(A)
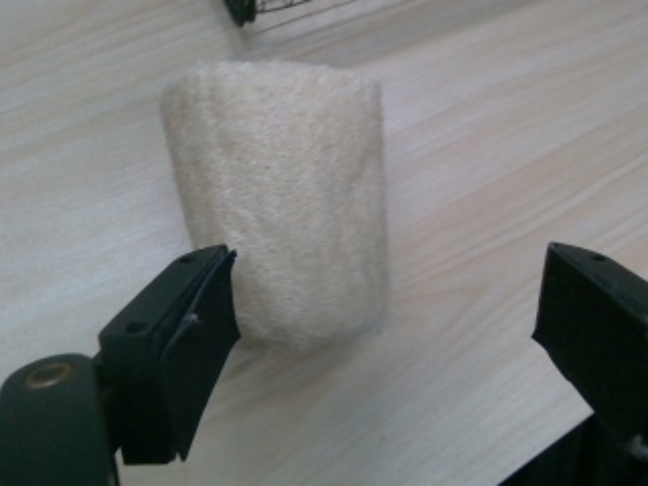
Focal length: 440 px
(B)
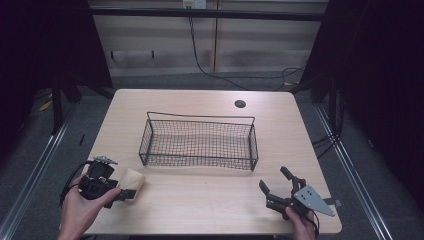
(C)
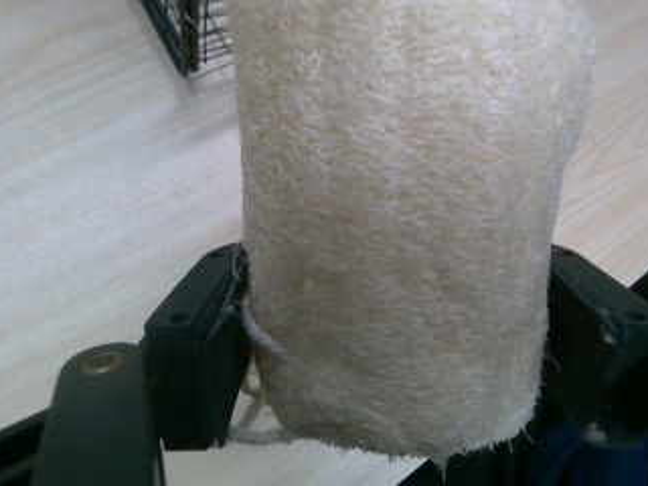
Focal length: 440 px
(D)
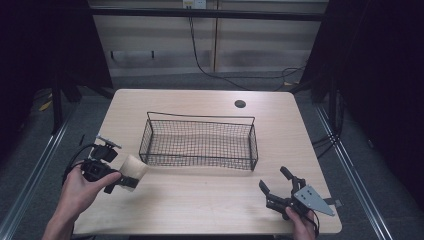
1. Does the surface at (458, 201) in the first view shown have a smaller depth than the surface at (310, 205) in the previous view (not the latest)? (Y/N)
N
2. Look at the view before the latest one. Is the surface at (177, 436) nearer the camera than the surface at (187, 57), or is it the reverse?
the surface at (177, 436)
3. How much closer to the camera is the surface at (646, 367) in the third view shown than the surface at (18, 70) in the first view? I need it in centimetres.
9.7 cm
